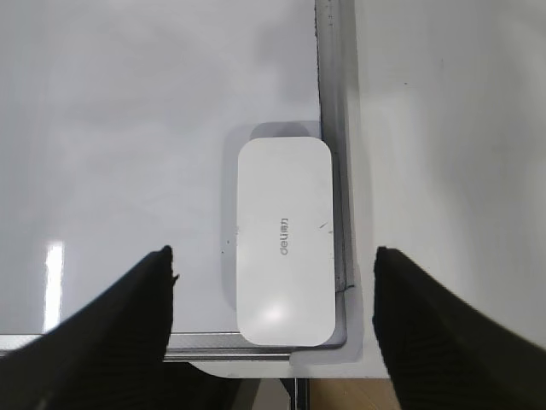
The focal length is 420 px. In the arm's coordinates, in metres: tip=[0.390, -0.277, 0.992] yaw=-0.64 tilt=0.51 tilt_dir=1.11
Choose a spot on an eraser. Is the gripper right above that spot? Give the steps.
Eraser: pixel (283, 242)
Where the gripper would land: (289, 245)
Gap right in the picture ≈ -0.004 m
Gap up in the picture ≈ 0.002 m
Picture right, in the arm's axes = (cos(yaw), sin(yaw)) = (cos(-0.64), sin(-0.64)) = (0.802, -0.597)
Picture up, in the arm's axes = (-sin(yaw), cos(yaw)) = (0.597, 0.802)
Move = gap right × picture right + gap up × picture up = -0.004 × (0.802, -0.597) + 0.002 × (0.597, 0.802) = (-0.002, 0.004) m
Goal = tip + move = (0.390, -0.277) + (-0.002, 0.004) = (0.388, -0.273) m
Length of the move = √((-0.002)² + 0.004²) = 0.004 m
Lined up (within 0.02 m)? 0.004 < 0.02, so yes
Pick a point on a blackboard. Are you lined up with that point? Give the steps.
Blackboard: pixel (286, 188)
Where the gripper would land: (289, 245)
Gap right in the picture ≈ -0.002 m
Gap up in the picture ≈ 0.036 m
Picture right, in the arm's axes = (cos(yaw), sin(yaw)) = (cos(-0.64), sin(-0.64)) = (0.802, -0.597)
Picture up, in the arm's axes = (-sin(yaw), cos(yaw)) = (0.597, 0.802)
Move = gap right × picture right + gap up × picture up = -0.002 × (0.802, -0.597) + 0.036 × (0.597, 0.802) = (0.020, 0.030) m
Goal = tip + move = (0.390, -0.277) + (0.020, 0.030) = (0.410, -0.247) m
Length of the move = √(0.020² + 0.030²) = 0.036 m
Lined up (within 0.02 m)? 0.036 ≥ 0.02, so no
